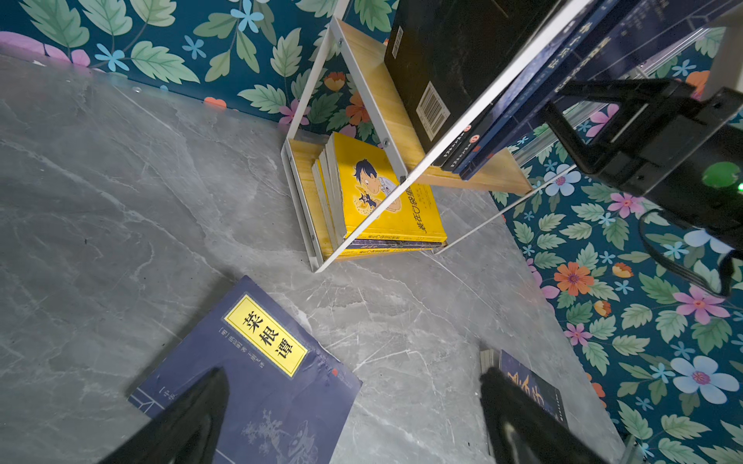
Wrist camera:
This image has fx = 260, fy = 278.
Identify whether the end effector should move up or down in the wrist image to point at the navy book at pixel (292, 387). Answer in JSON. Answer: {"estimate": "down"}
What about the yellow book at pixel (411, 219), within 9.3 inches of the jaw tips? Answer in JSON. Answer: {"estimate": false}
Camera frame question: should the TCP go up or down to point at the black book at pixel (455, 41)? Answer in JSON. Answer: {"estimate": "up"}
does the gripper need to shift right to line up with the black book at pixel (455, 41)
Answer in JSON. Answer: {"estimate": true}
How far should the hand move laterally to line up with the navy book at pixel (292, 387) in inches? Answer in JSON. Positive means right. Answer: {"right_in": -2.6}
In this picture, the yellow label at pixel (249, 319) is left of the gripper or right? Answer in JSON. Answer: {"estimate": "left"}
